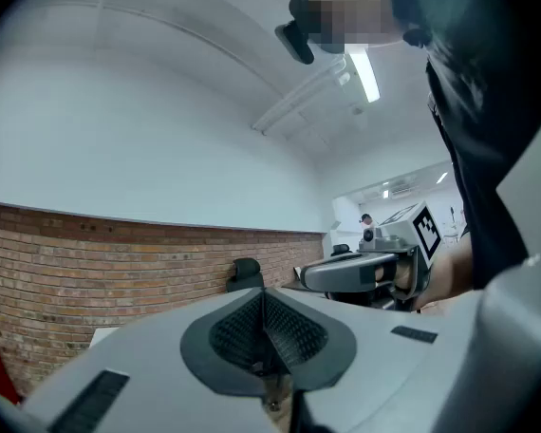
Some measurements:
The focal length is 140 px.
**Question:** How far away from the viewer does the surface at (318, 228) sit (feet)? Answer in JSON.
**Answer:** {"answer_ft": 8.0}

**Question:** Say whether the surface at (334, 226) sits closer to the lens than the surface at (338, 327) does. Answer in JSON.
**Answer:** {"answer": false}

**Question:** Distance of the surface at (338, 327) relative to the surface at (244, 129) (feet)? Answer in JSON.
**Answer:** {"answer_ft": 6.3}

**Question:** Let me know the depth of the surface at (207, 293). In feet, please. Answer in JSON.
**Answer:** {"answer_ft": 3.3}

**Question:** Report the depth value at the surface at (244, 129). In feet, please. Answer in JSON.
**Answer:** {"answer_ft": 5.2}

**Question:** What's the z-distance of the surface at (366, 131) from the camera (feet)? Answer in JSON.
**Answer:** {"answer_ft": 7.5}

**Question:** Camera-to-surface at (192, 233) range (feet)? Answer in JSON.
**Answer:** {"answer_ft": 3.4}

